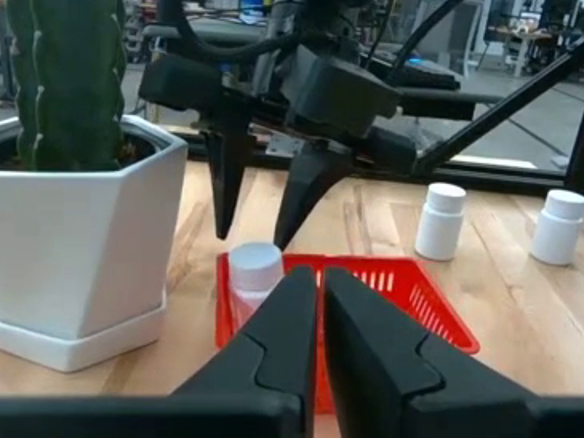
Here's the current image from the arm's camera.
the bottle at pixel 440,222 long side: 8.1 cm
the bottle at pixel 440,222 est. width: 4.2 cm
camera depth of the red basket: 42.4 cm
